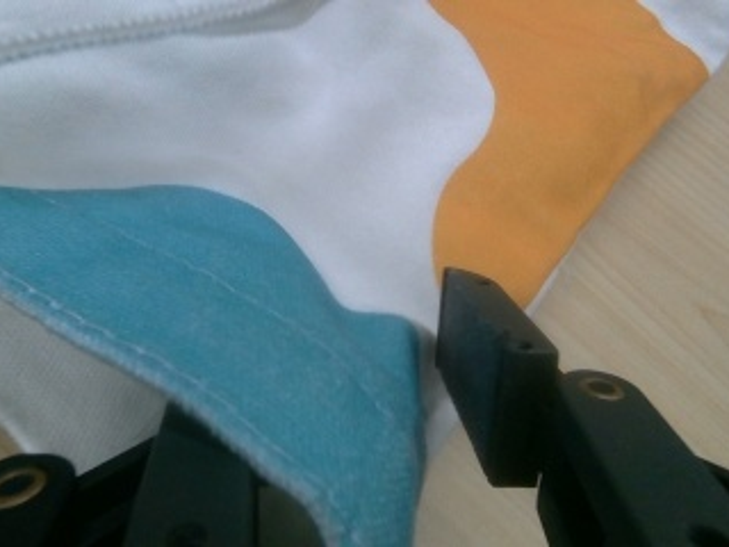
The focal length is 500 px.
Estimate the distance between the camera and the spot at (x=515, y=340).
74mm
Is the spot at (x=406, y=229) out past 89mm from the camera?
Yes
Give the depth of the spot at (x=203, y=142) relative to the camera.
150mm
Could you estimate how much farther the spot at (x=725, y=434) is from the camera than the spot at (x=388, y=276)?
28mm
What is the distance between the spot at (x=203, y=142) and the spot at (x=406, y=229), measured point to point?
69mm
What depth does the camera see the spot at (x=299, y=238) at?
139mm
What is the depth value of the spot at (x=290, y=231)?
140mm
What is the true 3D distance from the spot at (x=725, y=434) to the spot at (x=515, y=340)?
139mm
